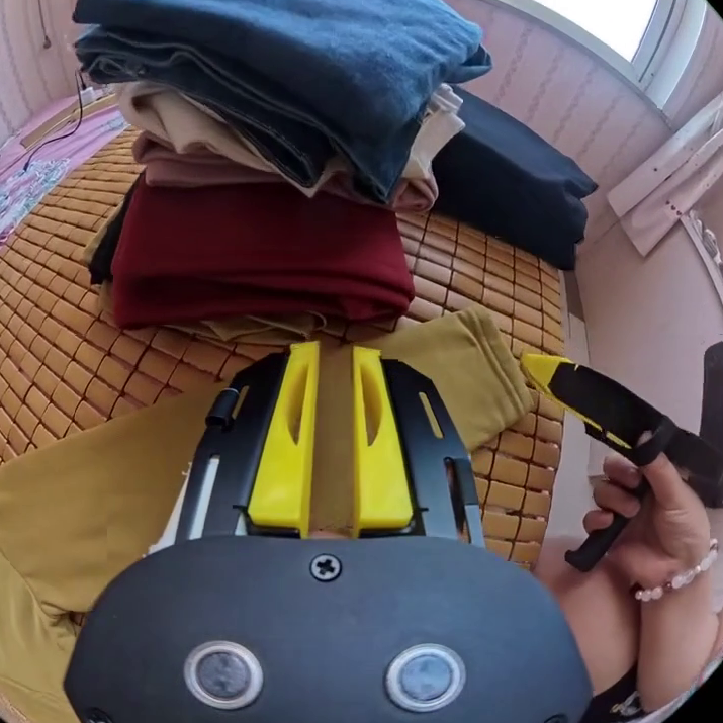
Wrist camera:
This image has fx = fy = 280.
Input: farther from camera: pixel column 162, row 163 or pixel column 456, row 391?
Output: pixel column 456, row 391
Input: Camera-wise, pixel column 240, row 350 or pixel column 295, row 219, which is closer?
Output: pixel column 295, row 219
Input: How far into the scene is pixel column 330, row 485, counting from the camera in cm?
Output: 18.2
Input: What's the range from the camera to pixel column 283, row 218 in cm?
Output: 16.6
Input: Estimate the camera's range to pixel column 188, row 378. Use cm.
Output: 19.4
